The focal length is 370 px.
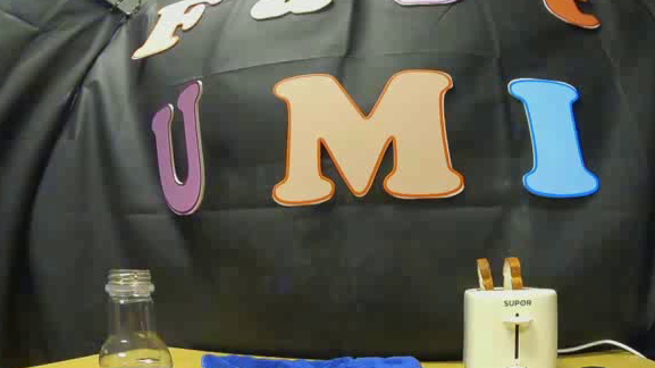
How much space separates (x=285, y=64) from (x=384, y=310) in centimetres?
67.7

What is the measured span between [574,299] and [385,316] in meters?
0.396

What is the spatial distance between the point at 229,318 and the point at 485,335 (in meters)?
0.561

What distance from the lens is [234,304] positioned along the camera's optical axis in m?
0.742

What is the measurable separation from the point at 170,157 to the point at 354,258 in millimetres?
514

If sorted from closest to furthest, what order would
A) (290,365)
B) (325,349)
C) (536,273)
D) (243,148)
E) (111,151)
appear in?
(290,365)
(536,273)
(325,349)
(243,148)
(111,151)

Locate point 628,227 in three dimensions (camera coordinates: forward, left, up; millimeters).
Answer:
(559, -610, -58)

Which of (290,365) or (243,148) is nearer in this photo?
(290,365)

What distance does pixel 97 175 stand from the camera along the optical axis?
0.858 m

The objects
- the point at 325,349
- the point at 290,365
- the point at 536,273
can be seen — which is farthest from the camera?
the point at 325,349

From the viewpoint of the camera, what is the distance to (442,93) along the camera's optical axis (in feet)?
2.431

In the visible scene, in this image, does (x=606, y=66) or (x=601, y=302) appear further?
(x=606, y=66)

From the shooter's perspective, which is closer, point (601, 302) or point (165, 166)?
point (601, 302)

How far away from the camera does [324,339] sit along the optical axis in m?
0.689

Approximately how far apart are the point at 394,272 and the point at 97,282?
68.4 cm

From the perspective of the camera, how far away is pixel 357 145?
2.408 ft

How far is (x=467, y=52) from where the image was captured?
769mm

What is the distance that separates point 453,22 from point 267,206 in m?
0.680

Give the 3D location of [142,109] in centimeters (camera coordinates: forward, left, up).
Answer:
(91.2, 51.3, 26.5)

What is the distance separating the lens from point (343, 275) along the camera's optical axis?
0.697m

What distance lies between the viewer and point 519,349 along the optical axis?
37.4 cm

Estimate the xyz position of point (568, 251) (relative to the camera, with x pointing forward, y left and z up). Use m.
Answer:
(0.591, -0.471, -0.126)

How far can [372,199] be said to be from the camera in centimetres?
71.0
